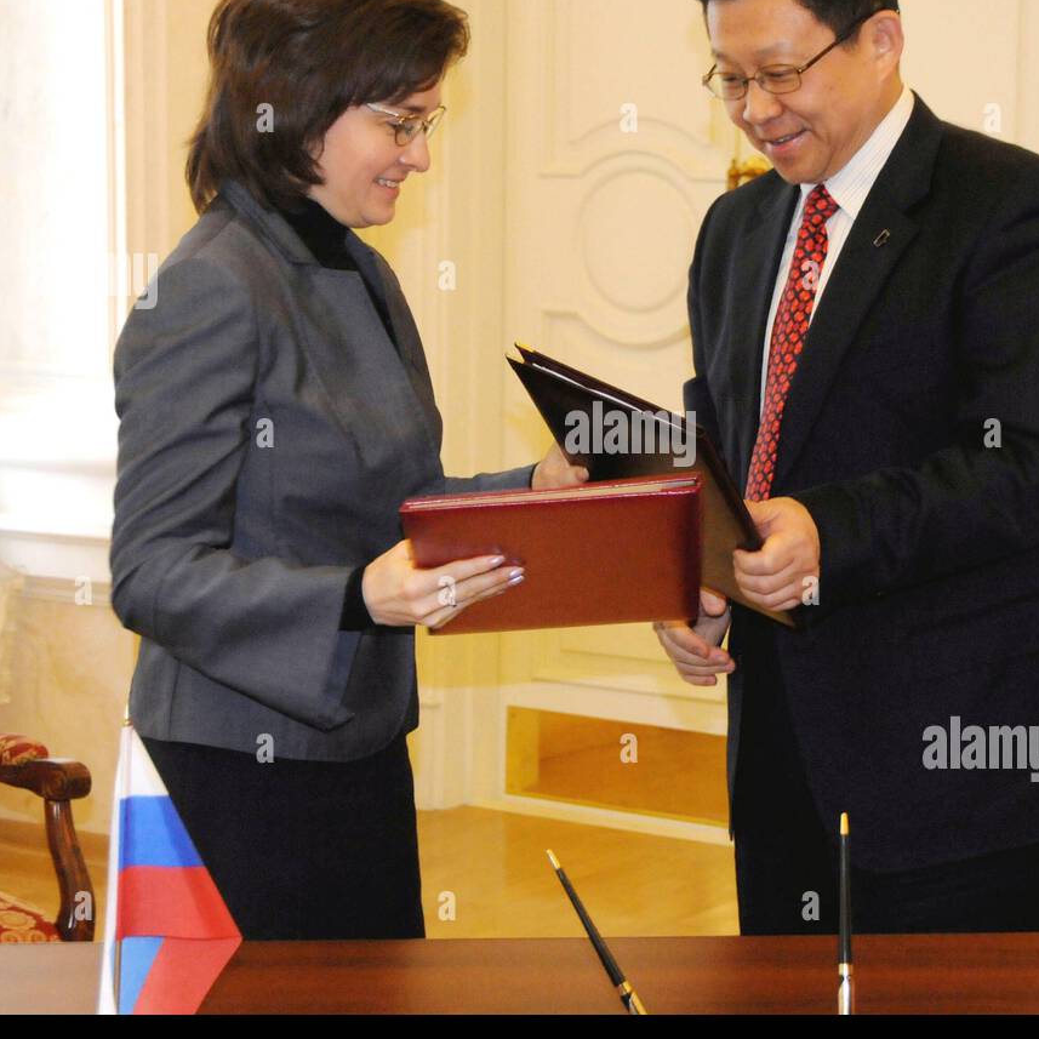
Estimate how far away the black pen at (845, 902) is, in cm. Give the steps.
Edge pixels: (845, 813), (844, 1015)
Physical span across the view ≈ 16.2 cm
Apparent span = √((845 − 844)² + (1015 − 813)²) = 202 px
Focal length ≈ 1850 px
Depth = focal length × physical span / apparent span = 1850 × 16.2 / 202 = 148.4 cm
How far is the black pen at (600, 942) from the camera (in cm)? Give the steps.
Edge pixels: (546, 854), (638, 1015)
Physical span across the view ≈ 15.7 cm
Apparent span = √((638 − 546)² + (1015 − 854)²) = 185 px
Depth = focal length × physical span / apparent span = 1850 × 15.7 / 185 = 157.0 cm
